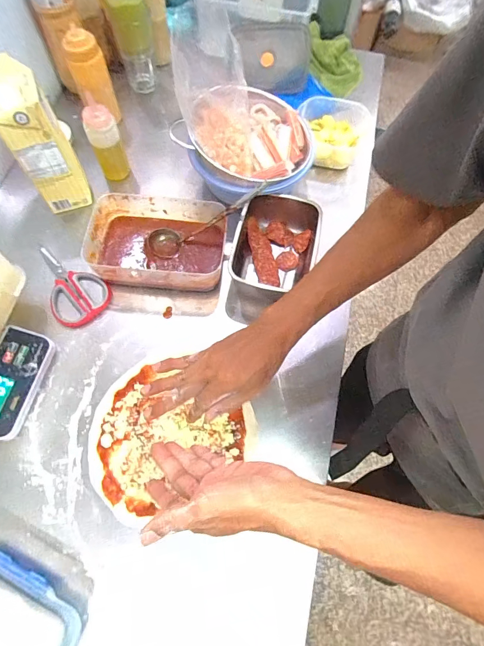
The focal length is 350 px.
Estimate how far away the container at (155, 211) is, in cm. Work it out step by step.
Edges: (84, 236), (223, 248)
Actual span ≈ 23.9 cm
Span in pixels = √((223 − 84)² + (248 − 236)²) = 140 px
Depth = focal length × actual span ÷ span in pixels = 350 × 23.9 ÷ 140 = 59.8 cm
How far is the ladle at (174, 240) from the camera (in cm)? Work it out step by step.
Edges: (145, 240), (269, 185)
Actual span ≈ 22.7 cm
Span in pixels = √((269 − 145)² + (240 − 185)²) = 136 px
Depth = focal length × actual span ÷ span in pixels = 350 × 22.7 ÷ 136 = 58.4 cm
